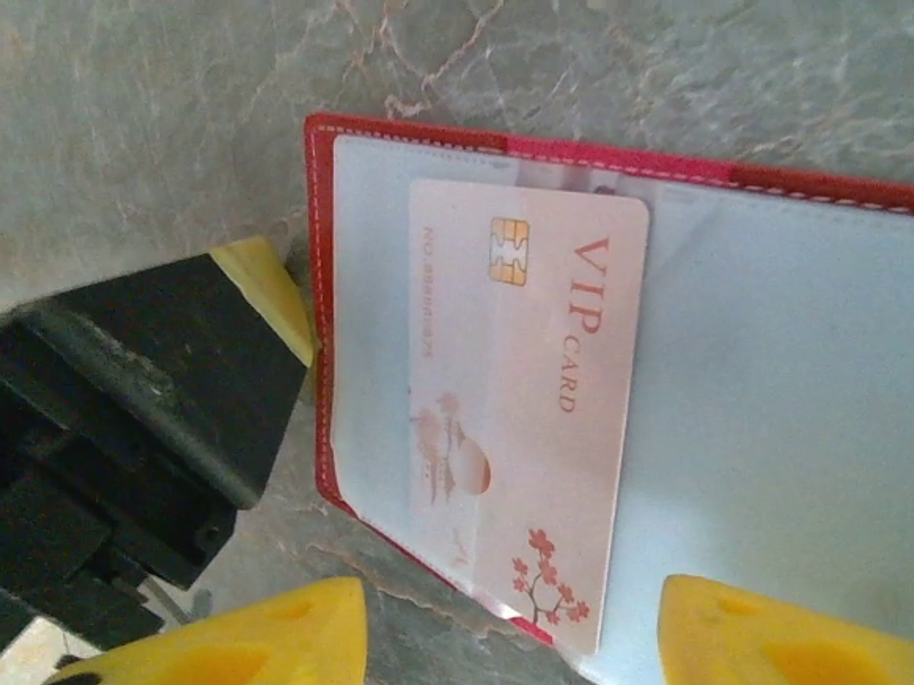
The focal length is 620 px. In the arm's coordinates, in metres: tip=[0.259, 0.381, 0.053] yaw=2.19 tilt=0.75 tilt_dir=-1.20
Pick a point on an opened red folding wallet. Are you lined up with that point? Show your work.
Opened red folding wallet: pixel (323, 315)
Spot straight below the gripper: (621, 527)
Offset right in the image ~ -0.094 m
Offset up in the image ~ 0.028 m
Image right, in the arm's axes = (cos(yaw), sin(yaw)) = (cos(2.19), sin(2.19)) = (-0.580, 0.814)
Image up, in the arm's axes = (-sin(yaw), cos(yaw)) = (-0.814, -0.580)
Move = offset right * image right + offset up * image up = -0.094 * (-0.580, 0.814) + 0.028 * (-0.814, -0.580) = (0.032, -0.093) m
Goal = tip + move = (0.259, 0.381) + (0.032, -0.093) = (0.291, 0.288) m
Distance to move = sqrt(0.032**2 + (-0.093)**2) = 0.098 m
Lined up (within 0.02 m)? 0.098 >= 0.02, so no
